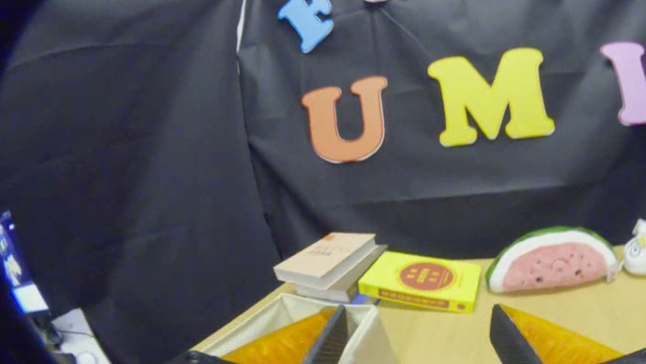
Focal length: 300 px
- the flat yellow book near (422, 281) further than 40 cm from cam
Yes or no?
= Yes
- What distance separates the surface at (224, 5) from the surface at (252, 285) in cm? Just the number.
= 136.3
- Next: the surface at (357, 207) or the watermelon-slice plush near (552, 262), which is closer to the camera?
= watermelon-slice plush near (552, 262)
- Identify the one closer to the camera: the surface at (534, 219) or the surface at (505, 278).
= surface at (505, 278)
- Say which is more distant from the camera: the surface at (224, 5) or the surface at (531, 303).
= surface at (224, 5)
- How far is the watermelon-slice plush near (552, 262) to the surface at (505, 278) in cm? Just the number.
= 11.4
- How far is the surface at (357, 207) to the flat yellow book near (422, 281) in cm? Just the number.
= 47.1
